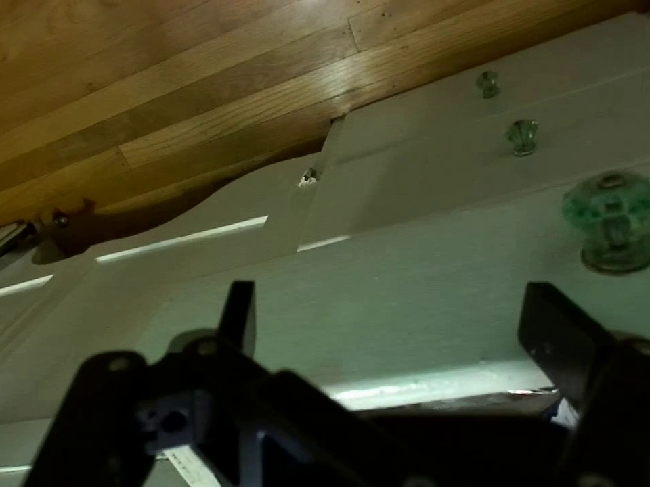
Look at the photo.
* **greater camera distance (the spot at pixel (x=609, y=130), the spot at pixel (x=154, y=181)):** spot at pixel (x=154, y=181)
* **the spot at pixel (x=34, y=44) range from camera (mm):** 942
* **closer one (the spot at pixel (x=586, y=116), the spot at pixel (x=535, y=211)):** spot at pixel (x=535, y=211)
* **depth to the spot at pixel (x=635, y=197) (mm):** 180
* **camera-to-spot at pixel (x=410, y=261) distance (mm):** 426
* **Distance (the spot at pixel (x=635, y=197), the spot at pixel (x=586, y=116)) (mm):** 392
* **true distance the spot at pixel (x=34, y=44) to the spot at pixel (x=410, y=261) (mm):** 918
